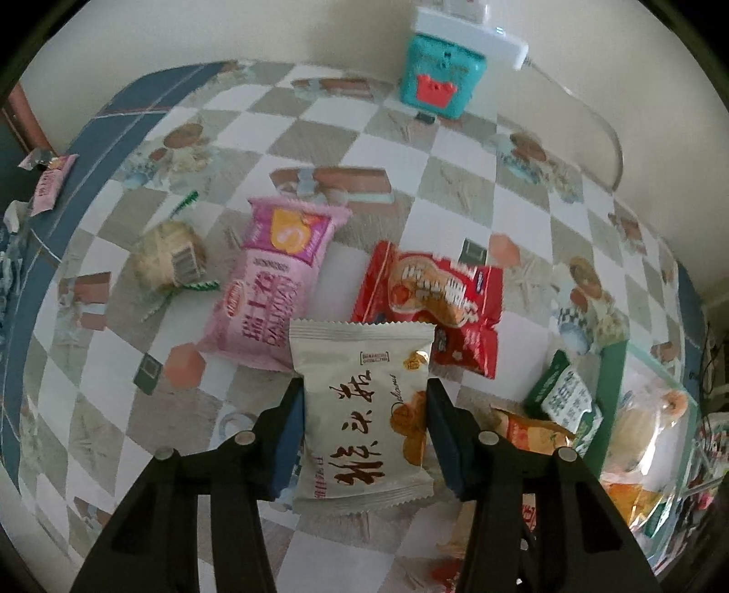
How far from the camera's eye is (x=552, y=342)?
0.592 ft

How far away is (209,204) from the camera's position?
0.596 feet

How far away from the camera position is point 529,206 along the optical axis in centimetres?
21.7

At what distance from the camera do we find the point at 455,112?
235 millimetres

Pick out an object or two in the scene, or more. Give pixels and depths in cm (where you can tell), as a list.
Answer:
- red packet [433, 300]: 14.2 cm
- pink packet [278, 278]: 13.4 cm
- beige packet [362, 411]: 10.9 cm
- clear-wrapped rice ball [169, 259]

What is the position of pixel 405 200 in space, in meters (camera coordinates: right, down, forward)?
(0.032, -0.086, 0.199)

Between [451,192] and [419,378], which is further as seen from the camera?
[451,192]

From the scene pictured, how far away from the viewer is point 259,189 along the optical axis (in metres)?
0.189

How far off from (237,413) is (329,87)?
33.2cm

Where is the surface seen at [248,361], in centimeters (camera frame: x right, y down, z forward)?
(-6.0, 2.5, 13.5)

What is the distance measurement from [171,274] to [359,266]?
0.402ft

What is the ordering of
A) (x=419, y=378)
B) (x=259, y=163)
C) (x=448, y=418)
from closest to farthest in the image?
(x=448, y=418) < (x=419, y=378) < (x=259, y=163)

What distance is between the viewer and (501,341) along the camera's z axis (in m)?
0.175

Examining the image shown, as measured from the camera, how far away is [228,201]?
7.22 inches

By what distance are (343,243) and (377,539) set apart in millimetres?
194

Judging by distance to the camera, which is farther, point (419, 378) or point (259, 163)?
point (259, 163)

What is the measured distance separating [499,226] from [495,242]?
0.063 ft

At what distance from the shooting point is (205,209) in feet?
0.590
